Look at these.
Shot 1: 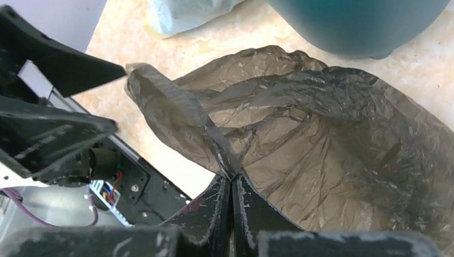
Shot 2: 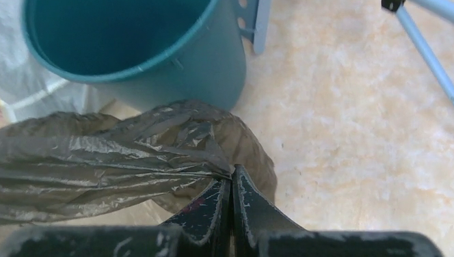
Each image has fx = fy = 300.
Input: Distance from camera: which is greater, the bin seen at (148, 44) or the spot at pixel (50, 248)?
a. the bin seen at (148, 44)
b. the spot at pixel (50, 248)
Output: a
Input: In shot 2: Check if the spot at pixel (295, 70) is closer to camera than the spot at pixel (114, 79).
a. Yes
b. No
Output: b
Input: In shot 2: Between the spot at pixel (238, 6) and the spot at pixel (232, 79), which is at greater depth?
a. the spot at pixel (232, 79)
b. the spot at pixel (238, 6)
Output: b
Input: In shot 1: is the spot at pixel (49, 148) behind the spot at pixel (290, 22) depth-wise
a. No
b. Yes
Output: a
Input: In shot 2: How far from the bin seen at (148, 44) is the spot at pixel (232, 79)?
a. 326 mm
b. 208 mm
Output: b
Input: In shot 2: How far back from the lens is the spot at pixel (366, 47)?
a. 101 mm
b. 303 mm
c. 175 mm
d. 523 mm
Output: d
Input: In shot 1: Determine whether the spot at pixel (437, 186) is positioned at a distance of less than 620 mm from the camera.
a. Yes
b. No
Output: a
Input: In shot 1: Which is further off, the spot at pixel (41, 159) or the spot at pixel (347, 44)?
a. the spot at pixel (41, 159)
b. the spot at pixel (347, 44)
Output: b
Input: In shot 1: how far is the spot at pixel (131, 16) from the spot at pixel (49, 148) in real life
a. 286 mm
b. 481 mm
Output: b
